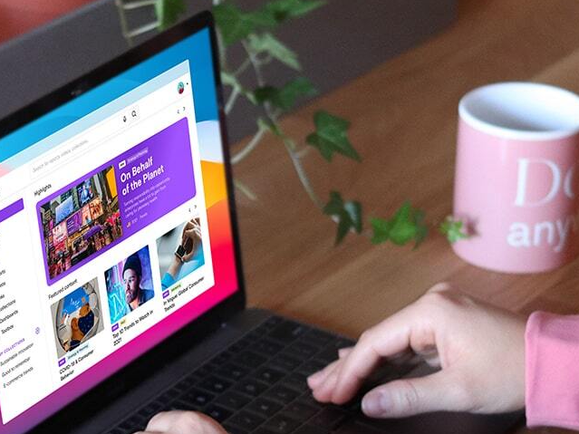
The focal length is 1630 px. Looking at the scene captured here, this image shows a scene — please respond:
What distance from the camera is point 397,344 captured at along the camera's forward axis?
103 cm

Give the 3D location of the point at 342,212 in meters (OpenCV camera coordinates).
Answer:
(0.04, 0.00, 1.22)

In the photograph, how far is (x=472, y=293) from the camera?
1.20 m

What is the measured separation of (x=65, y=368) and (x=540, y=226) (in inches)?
16.3

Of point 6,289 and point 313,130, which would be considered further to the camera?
point 313,130

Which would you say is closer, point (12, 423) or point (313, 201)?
point (12, 423)

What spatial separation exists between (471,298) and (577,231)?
201 millimetres

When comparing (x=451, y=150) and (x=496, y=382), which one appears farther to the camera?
(x=451, y=150)

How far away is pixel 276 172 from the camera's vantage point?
4.41ft

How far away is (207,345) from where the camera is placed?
1080 mm

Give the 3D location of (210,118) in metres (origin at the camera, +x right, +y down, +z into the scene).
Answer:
(-0.05, -0.06, 1.07)

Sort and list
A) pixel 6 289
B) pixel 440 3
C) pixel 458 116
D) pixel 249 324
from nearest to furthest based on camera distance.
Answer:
pixel 6 289 < pixel 249 324 < pixel 458 116 < pixel 440 3

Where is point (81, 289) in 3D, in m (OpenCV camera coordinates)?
(-0.12, 0.04, 0.96)

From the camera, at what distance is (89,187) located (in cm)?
96

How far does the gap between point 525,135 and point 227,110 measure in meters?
0.29

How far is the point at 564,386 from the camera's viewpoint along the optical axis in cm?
101

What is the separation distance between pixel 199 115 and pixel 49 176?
16 cm

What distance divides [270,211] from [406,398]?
1.01 feet

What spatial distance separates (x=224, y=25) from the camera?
118 centimetres

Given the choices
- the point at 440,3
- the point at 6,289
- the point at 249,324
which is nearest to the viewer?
the point at 6,289

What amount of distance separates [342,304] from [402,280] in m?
0.06

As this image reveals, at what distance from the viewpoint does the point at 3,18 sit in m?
1.30

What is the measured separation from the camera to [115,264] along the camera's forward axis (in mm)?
982
